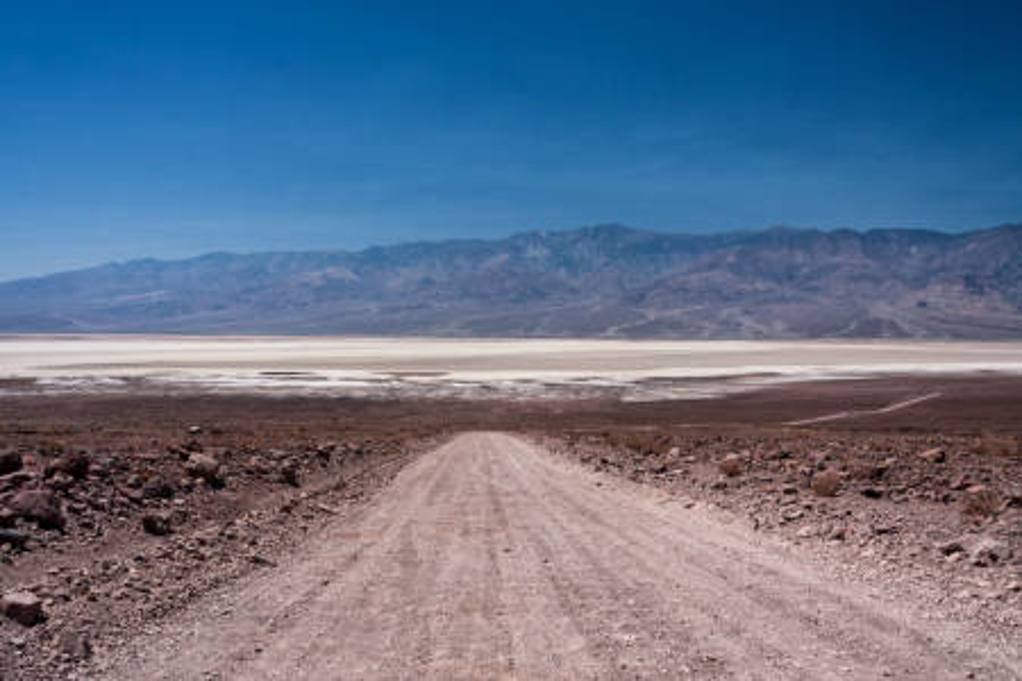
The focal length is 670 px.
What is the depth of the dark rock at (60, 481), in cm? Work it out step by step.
Edge pixels: (45, 479), (75, 483)
Real size: about 36.7 cm
Size in pixels = sqrt((75 - 45)^2 + (483 - 479)^2) = 30 px
Distance from the camera = focal length * real size / size in pixels = 670 * 36.7 / 30 = 819.6 cm
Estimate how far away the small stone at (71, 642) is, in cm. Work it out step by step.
Edge pixels: (55, 645), (89, 645)
Real size: about 22.8 cm
Size in pixels = 89 - 55 = 34 px
Distance from the camera = focal length * real size / size in pixels = 670 * 22.8 / 34 = 449.3 cm
